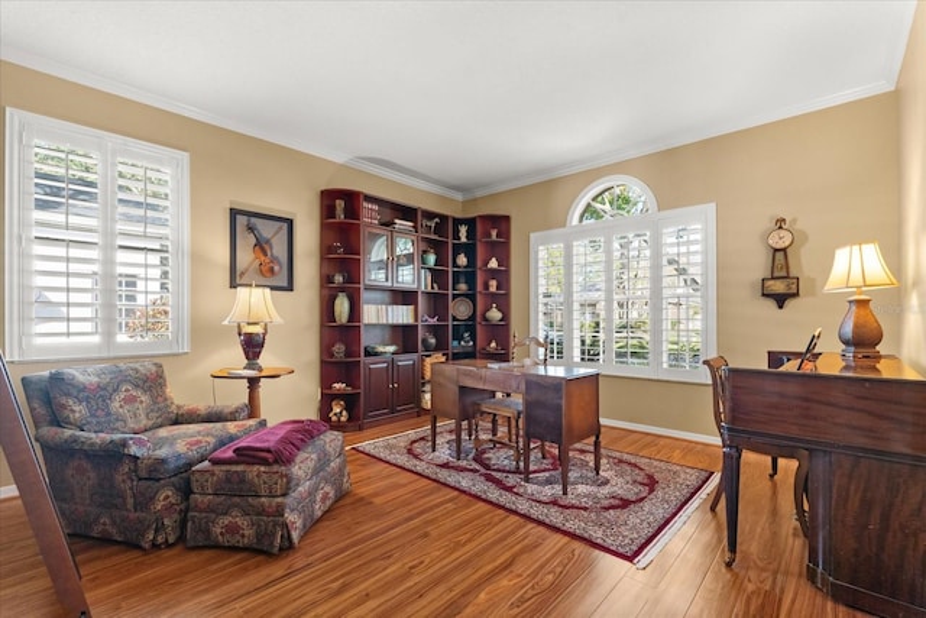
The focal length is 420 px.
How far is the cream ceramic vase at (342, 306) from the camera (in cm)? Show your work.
Opposite edges: (341, 292), (341, 324)
True size ~ 34.6 cm
Apparent size = 324 - 292 = 32 px
Distance = focal length * true size / apparent size = 420 * 34.6 / 32 = 454.1 cm
